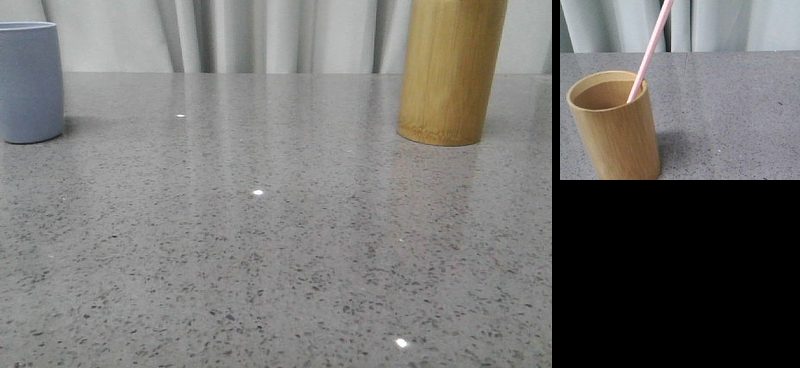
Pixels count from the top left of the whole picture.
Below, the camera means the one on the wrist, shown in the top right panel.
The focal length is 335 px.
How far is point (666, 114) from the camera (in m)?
0.538
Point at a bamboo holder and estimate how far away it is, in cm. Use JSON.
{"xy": [616, 131], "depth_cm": 34.6}
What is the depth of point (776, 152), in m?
0.472
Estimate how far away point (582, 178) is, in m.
0.434
